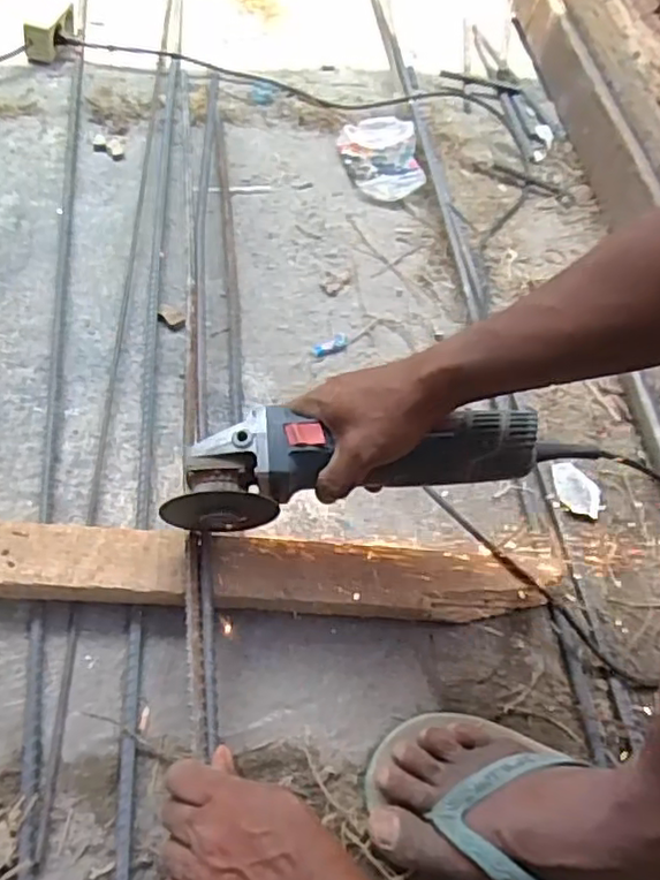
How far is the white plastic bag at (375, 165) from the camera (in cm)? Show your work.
Endpoints: (339, 131), (425, 183)
Real size ≈ 14.1 cm
Apparent size = √((425 − 339)² + (183 − 131)²) = 100 px
Focal length ≈ 720 px
Distance from the camera = focal length × real size ÷ apparent size = 720 × 14.1 ÷ 100 = 101.5 cm
